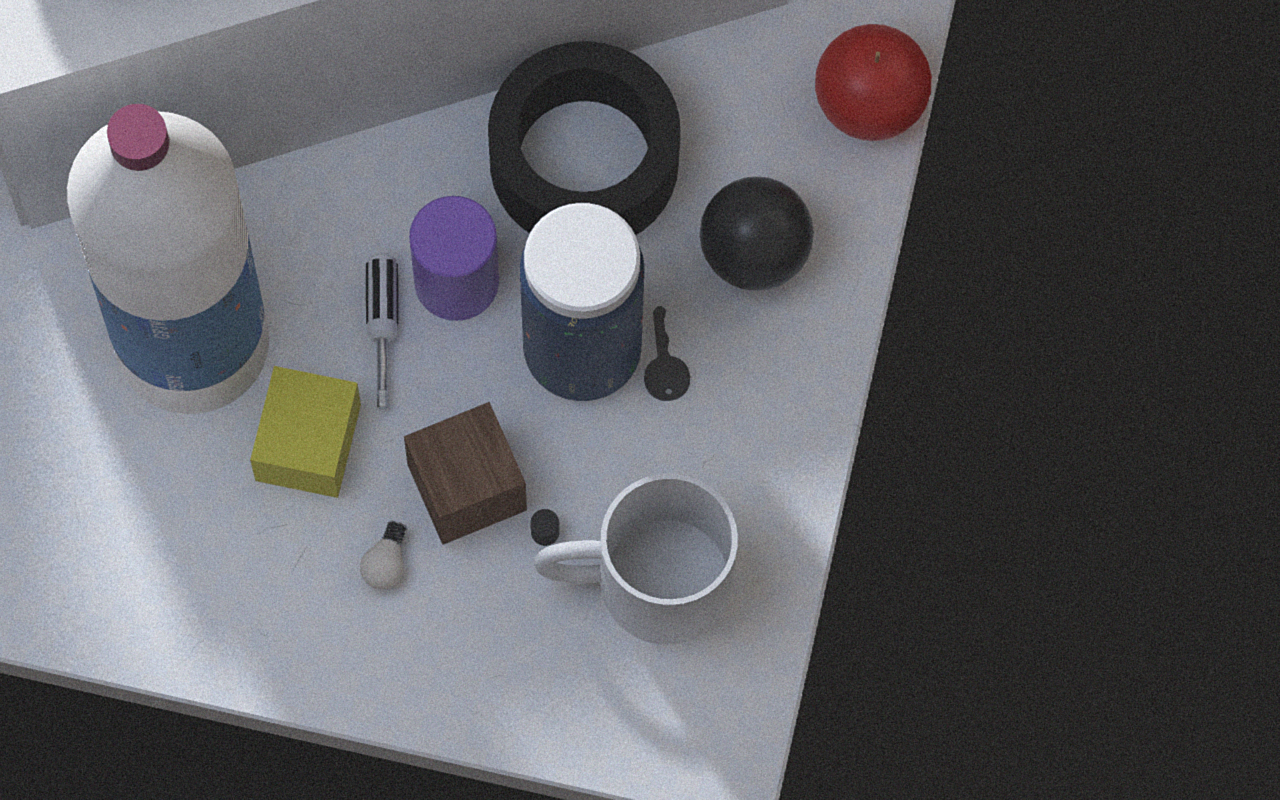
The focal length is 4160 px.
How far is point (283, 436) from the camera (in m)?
2.32
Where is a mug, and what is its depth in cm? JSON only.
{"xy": [657, 559], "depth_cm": 233.6}
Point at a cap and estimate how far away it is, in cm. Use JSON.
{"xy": [545, 527], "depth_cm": 232.6}
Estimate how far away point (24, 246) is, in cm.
239.6
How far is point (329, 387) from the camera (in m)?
2.33
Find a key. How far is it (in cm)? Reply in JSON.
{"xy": [665, 366], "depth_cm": 237.4}
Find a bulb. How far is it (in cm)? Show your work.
Position in the image: (385, 558)
Edges: (379, 588), (385, 528)
Apparent size = √((385 - 379)² + (588 - 528)²) = 60 px
Physical size ≈ 3.6 cm
Depth = focal length · physical size / apparent size = 4160 · 3.6 / 60 = 249.6 cm
